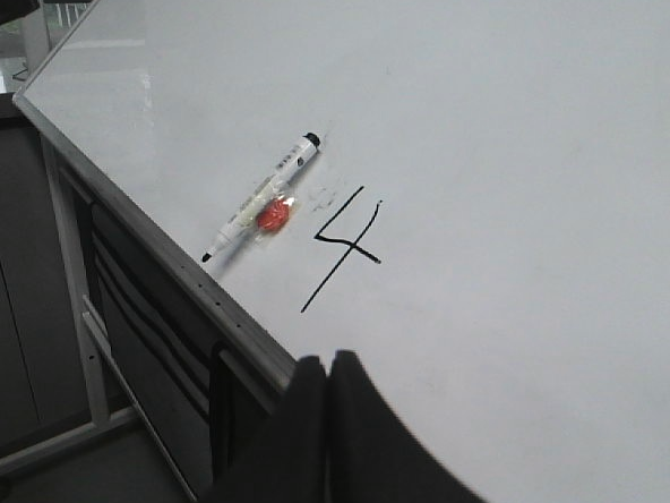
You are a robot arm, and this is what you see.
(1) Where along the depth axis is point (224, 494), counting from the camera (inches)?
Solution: 2.6
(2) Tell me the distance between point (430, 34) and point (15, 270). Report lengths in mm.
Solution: 931
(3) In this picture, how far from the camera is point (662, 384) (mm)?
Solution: 253
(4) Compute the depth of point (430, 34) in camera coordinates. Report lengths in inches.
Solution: 17.1
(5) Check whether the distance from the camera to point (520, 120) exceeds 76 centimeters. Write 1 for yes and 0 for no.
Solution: 0
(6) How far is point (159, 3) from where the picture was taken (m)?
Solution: 0.725
